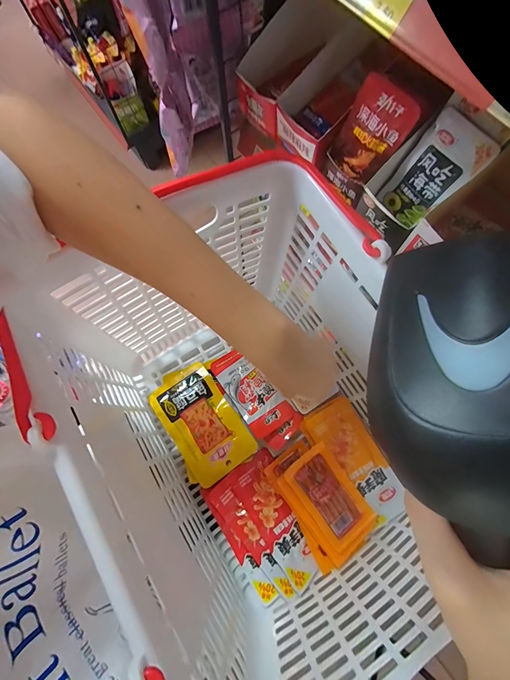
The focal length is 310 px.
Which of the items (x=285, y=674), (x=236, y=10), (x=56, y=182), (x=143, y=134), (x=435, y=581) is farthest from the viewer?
(x=143, y=134)

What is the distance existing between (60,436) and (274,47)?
0.535 metres

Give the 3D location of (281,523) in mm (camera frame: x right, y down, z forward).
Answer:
(33, 228, 384)

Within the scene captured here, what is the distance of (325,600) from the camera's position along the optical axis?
1.096 feet

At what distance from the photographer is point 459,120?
306 mm

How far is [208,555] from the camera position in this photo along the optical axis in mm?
343

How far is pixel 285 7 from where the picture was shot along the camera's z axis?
388 mm

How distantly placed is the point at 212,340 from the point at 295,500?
24.5 centimetres

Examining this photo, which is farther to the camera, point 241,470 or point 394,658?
point 241,470

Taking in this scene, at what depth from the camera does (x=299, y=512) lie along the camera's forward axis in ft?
1.246

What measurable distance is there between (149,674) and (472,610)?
177mm

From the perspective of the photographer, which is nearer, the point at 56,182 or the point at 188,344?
the point at 56,182

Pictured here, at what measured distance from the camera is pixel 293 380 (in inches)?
10.19

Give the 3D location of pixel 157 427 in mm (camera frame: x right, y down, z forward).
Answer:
(-133, 120, 421)

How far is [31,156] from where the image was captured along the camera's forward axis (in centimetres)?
18.6

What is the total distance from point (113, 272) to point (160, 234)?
106 millimetres

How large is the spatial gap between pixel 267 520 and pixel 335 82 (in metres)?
0.573

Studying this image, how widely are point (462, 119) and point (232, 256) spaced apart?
0.272 metres

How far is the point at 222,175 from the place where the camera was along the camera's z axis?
0.958 feet

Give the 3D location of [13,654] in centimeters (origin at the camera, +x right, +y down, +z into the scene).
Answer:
(-15.3, 19.9, 19.5)

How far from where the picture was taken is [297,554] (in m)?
0.376

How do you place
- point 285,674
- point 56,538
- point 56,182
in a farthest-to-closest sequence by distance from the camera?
point 285,674
point 56,538
point 56,182

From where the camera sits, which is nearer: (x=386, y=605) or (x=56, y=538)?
(x=56, y=538)
